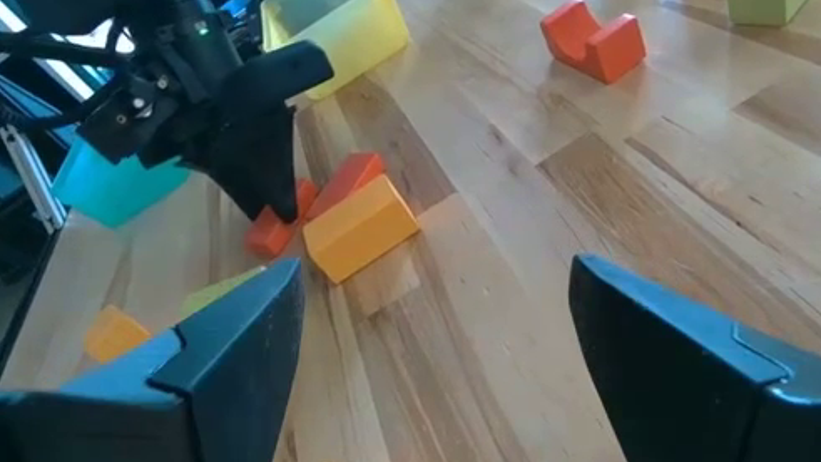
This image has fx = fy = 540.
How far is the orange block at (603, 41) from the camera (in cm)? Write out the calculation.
Physical size ~ 6.7 cm
Endpoints: (547, 17), (643, 59)
Apparent size = sqrt((643 - 547)**2 + (59 - 17)**2) = 105 px
Depth = focal length * physical size / apparent size = 540 * 6.7 / 105 = 34.5 cm
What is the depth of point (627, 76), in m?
0.325
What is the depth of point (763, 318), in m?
0.197
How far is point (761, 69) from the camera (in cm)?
27.8
